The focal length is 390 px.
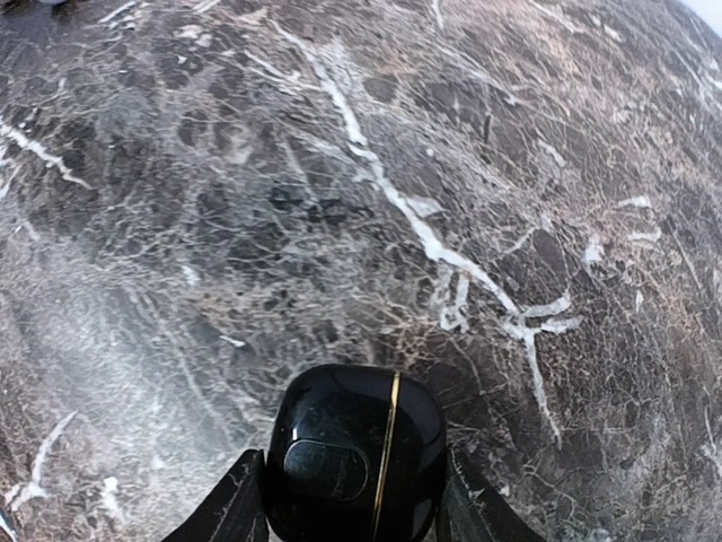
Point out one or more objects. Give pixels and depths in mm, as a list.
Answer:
- charging case (352, 452): 81 mm

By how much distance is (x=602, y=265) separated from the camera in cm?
13.7

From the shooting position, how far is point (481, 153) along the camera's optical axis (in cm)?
14.8

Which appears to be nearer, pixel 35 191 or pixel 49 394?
pixel 49 394

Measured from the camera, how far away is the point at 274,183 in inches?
5.66

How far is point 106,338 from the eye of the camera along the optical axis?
128 mm

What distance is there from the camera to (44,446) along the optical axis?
0.378ft

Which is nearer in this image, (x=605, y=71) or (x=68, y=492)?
(x=68, y=492)

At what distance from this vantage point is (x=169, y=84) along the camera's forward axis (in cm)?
15.8

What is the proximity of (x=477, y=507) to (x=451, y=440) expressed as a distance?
0.195ft

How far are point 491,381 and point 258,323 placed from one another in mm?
84

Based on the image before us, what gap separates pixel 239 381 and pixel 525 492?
0.11 metres

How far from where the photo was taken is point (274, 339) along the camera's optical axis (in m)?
0.13

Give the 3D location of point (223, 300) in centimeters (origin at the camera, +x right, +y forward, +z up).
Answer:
(-4.5, 13.2, -1.0)

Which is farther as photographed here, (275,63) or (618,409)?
(275,63)

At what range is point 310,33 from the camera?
0.543ft

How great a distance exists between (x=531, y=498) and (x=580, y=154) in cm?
14.7

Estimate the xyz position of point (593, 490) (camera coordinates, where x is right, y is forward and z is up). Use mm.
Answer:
(95, 114, -85)
